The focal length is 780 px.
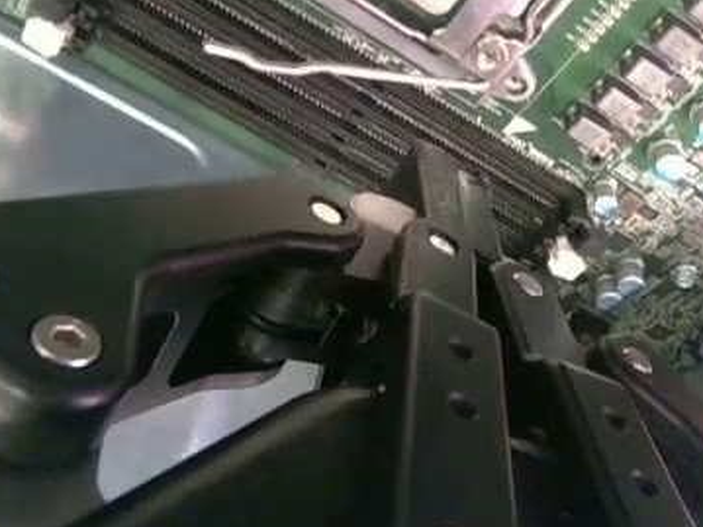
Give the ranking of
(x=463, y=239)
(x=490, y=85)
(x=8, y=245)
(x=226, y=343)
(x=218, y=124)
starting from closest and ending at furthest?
(x=8, y=245), (x=226, y=343), (x=463, y=239), (x=490, y=85), (x=218, y=124)

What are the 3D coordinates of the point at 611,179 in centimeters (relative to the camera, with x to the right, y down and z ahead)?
(7.4, -2.4, 21.7)

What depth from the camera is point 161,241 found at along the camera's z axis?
89 millimetres

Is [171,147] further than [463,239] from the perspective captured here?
Yes

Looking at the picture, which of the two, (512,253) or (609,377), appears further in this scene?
(512,253)

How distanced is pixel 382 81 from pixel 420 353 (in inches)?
5.16

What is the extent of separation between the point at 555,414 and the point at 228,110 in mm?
150

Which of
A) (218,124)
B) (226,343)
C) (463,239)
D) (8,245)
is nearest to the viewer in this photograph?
(8,245)

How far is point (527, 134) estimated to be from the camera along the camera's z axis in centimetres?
21.1

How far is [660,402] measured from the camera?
0.356 feet

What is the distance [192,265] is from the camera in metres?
0.090

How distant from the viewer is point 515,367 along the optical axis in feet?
0.346

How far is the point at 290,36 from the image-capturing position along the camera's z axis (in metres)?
0.200

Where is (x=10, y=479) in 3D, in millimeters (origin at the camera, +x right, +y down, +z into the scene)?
(-30, 19, 69)

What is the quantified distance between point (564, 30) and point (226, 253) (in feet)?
0.424

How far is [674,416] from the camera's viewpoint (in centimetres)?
10.7

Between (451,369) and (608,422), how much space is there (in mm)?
21

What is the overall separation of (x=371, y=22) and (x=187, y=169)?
0.216 ft

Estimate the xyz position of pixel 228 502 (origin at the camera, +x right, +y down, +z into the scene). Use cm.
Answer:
(-1.1, 2.1, 6.9)

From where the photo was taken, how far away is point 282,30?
199 mm

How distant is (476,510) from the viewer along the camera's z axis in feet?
0.229

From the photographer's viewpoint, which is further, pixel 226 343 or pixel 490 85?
pixel 490 85

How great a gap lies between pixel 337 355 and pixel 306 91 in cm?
11.5
